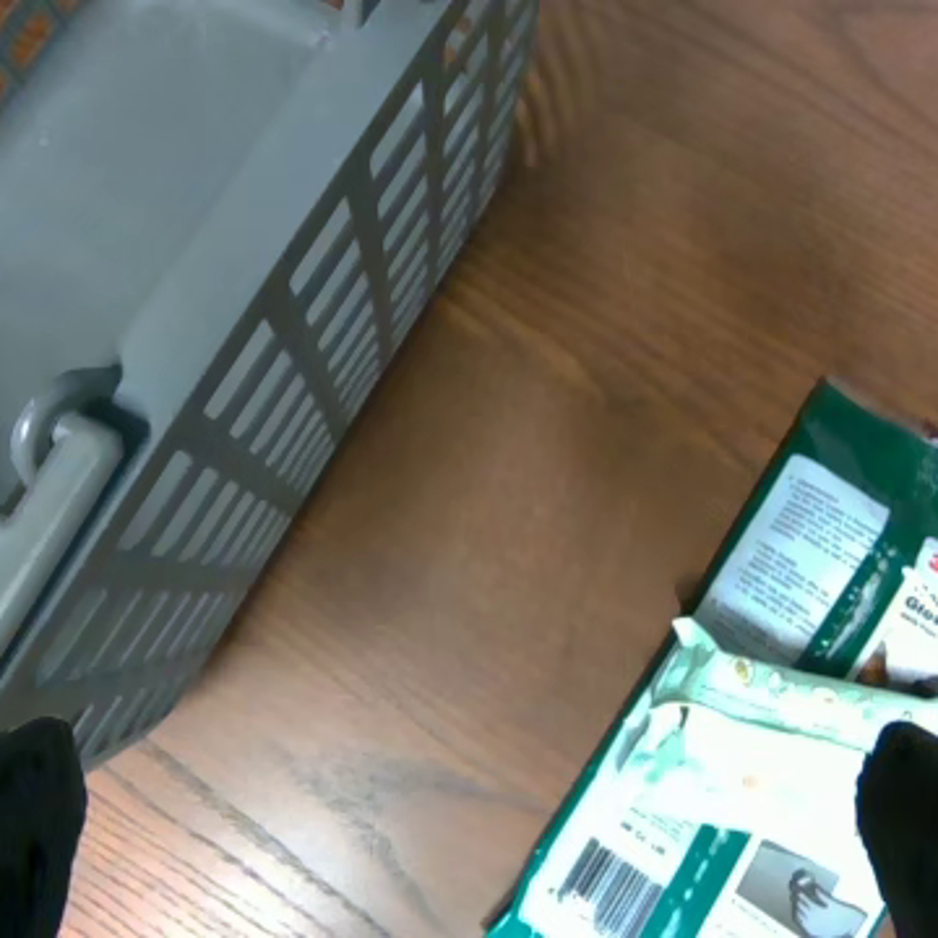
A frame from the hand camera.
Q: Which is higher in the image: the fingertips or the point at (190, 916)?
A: the fingertips
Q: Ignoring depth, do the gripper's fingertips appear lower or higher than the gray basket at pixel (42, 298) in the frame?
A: lower
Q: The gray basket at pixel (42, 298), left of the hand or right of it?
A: left
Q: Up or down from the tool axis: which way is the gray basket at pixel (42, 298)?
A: down
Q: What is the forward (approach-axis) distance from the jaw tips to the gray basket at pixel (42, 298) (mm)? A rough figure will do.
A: 329 millimeters
